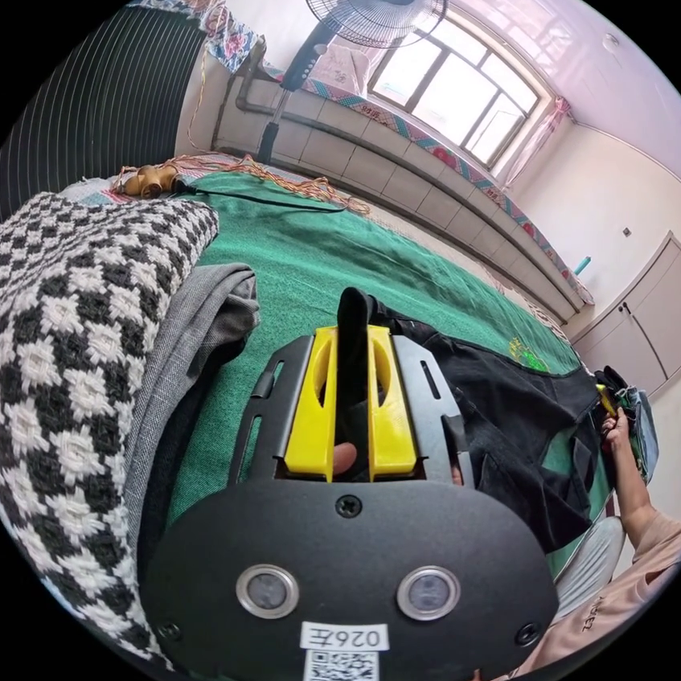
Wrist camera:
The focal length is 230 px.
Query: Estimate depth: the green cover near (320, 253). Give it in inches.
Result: 17.6 in
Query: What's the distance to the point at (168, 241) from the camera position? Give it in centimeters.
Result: 14.0 cm
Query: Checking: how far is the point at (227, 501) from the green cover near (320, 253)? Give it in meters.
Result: 0.457 m
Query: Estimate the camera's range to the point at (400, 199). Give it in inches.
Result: 49.3 in
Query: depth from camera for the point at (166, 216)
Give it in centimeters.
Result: 15.2 cm
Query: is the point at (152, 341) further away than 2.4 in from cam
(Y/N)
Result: Y
